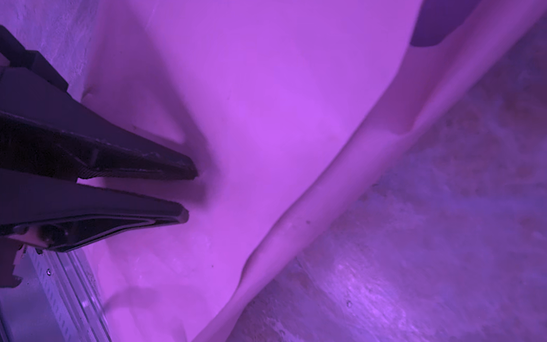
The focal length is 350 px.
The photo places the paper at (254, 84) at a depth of 11 cm.
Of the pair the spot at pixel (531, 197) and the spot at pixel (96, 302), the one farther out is the spot at pixel (96, 302).
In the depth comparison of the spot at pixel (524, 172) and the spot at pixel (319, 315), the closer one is the spot at pixel (524, 172).
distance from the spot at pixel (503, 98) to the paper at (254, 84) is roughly 10 cm
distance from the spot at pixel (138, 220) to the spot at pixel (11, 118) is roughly 6 cm
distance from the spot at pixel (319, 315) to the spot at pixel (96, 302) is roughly 29 cm
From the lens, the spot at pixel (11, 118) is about 12 cm away.
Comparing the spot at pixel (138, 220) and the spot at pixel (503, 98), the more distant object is the spot at pixel (503, 98).
